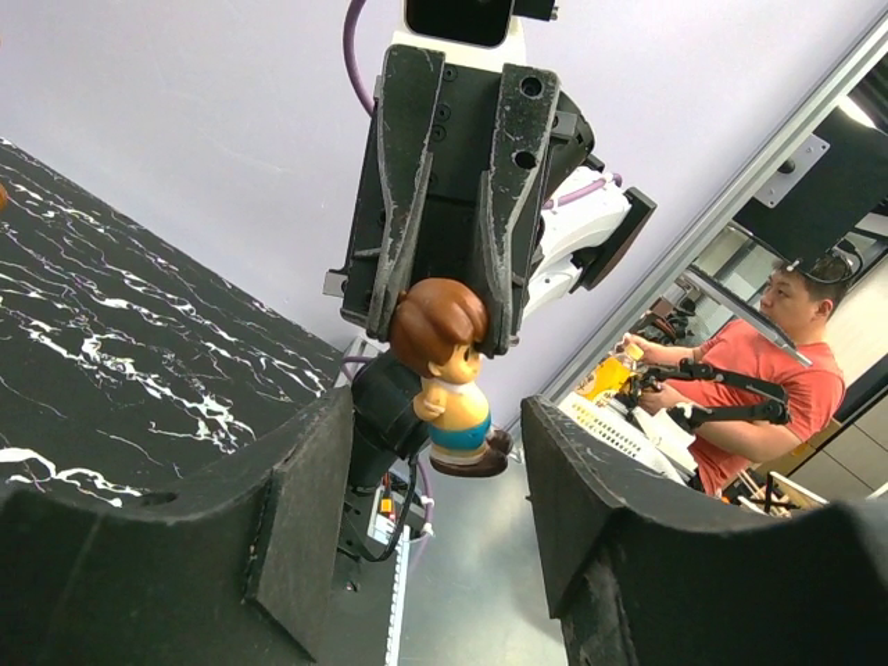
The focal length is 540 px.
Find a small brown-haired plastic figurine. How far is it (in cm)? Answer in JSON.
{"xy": [439, 319], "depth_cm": 12.5}
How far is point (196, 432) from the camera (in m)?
0.471
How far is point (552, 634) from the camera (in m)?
0.107
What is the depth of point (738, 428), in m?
1.290
